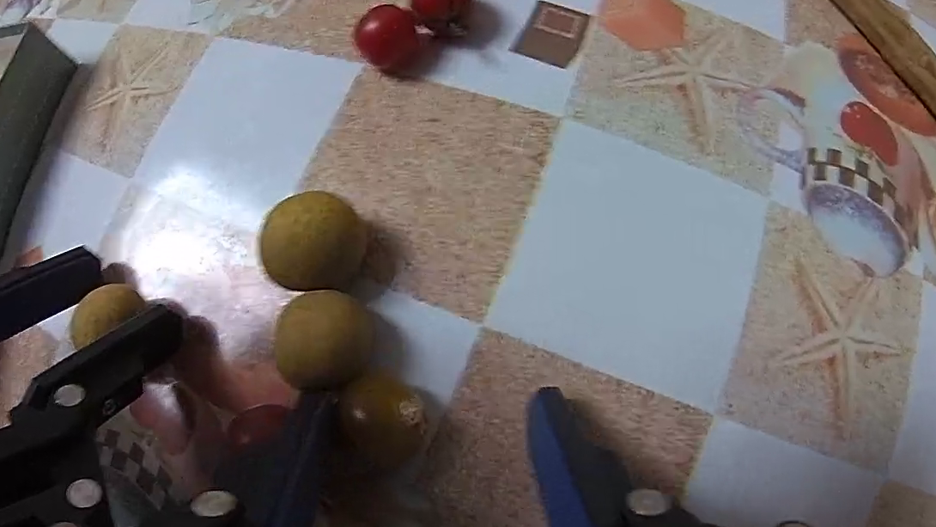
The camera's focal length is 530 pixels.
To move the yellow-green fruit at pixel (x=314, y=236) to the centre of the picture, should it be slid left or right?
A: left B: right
B: right
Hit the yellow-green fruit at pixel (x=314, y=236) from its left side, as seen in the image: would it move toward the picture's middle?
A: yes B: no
A: yes
